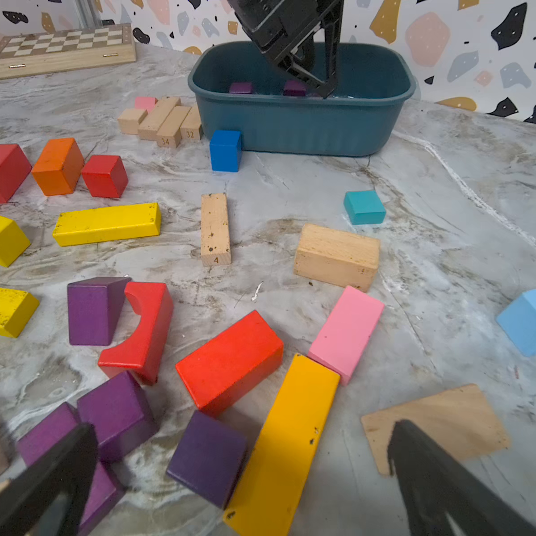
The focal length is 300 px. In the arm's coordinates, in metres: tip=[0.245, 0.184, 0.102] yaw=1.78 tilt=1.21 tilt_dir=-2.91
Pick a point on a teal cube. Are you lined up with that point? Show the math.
Teal cube: at (366, 211)
Where the gripper would land if lowered straight down: (252, 483)
Offset right in the picture ≈ 0.103 m
Offset up in the picture ≈ 0.192 m
Picture right, in the arm's axes = (cos(yaw), sin(yaw)) = (cos(1.78), sin(1.78)) = (-0.208, 0.978)
Picture up, in the arm's axes = (-sin(yaw), cos(yaw)) = (-0.978, -0.208)
Move = offset right * picture right + offset up * picture up = 0.103 * (-0.208, 0.978) + 0.192 * (-0.978, -0.208) = (-0.209, 0.061) m
New position = tip + move = (0.245, 0.184) + (-0.209, 0.061) = (0.036, 0.245) m
Length of the move = sqrt((-0.209)^2 + 0.061^2) = 0.218 m
Lined up (within 0.02 m)? 0.218 >= 0.02, so no
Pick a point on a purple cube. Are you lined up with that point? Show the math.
Purple cube: at (205, 464)
Where the gripper would land if lowered straight down: (252, 483)
Offset right in the picture ≈ -0.022 m
Offset up in the picture ≈ 0.005 m
Picture right, in the arm's axes = (cos(yaw), sin(yaw)) = (cos(1.78), sin(1.78)) = (-0.208, 0.978)
Picture up, in the arm's axes = (-sin(yaw), cos(yaw)) = (-0.978, -0.208)
Move = offset right * picture right + offset up * picture up = -0.022 * (-0.208, 0.978) + 0.005 * (-0.978, -0.208) = (0.000, -0.023) m
New position = tip + move = (0.245, 0.184) + (0.000, -0.023) = (0.245, 0.161) m
Length of the move = sqrt(0.000^2 + (-0.023)^2) = 0.023 m
Lined up (within 0.02 m)? 0.023 >= 0.02, so no
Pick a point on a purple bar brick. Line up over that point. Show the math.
Purple bar brick: at (50, 430)
Where the gripper would land if lowered straight down: (252, 483)
Offset right in the picture ≈ -0.113 m
Offset up in the picture ≈ 0.022 m
Picture right, in the arm's axes = (cos(yaw), sin(yaw)) = (cos(1.78), sin(1.78)) = (-0.208, 0.978)
Picture up, in the arm's axes = (-sin(yaw), cos(yaw)) = (-0.978, -0.208)
Move = offset right * picture right + offset up * picture up = -0.113 * (-0.208, 0.978) + 0.022 * (-0.978, -0.208) = (0.002, -0.115) m
New position = tip + move = (0.245, 0.184) + (0.002, -0.115) = (0.247, 0.069) m
Length of the move = sqrt(0.002^2 + (-0.115)^2) = 0.115 m
Lined up already (within 0.02 m)? 0.115 >= 0.02, so no
